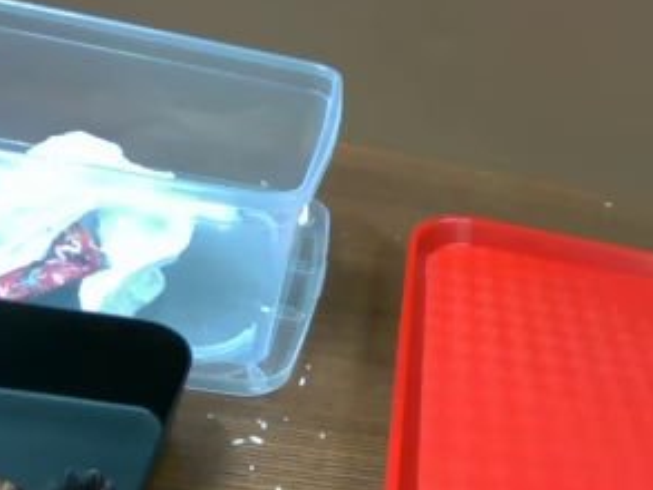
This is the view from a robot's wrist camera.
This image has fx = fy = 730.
Which is more close to camera, the spot at pixel (585,128) or the spot at pixel (513,248)? Use a full sentence.
Answer:
Measured from the camera, the closer of the spot at pixel (585,128) and the spot at pixel (513,248) is the spot at pixel (513,248).
Tell which is farther away: the spot at pixel (553,188) or the spot at pixel (163,241). Use a full sentence.
Answer:
Of the spot at pixel (553,188) and the spot at pixel (163,241), the one with the larger depth is the spot at pixel (553,188).
Which of the spot at pixel (589,315) or the spot at pixel (462,404) is the shorter distance from the camera? Use a full sentence.
Answer:
When the spot at pixel (589,315) and the spot at pixel (462,404) are compared by distance to the camera, the closer is the spot at pixel (462,404).
distance camera the spot at pixel (460,145)
[cm] Use a full sentence.
Answer:
The camera sees the spot at pixel (460,145) at a depth of 60.9 cm.
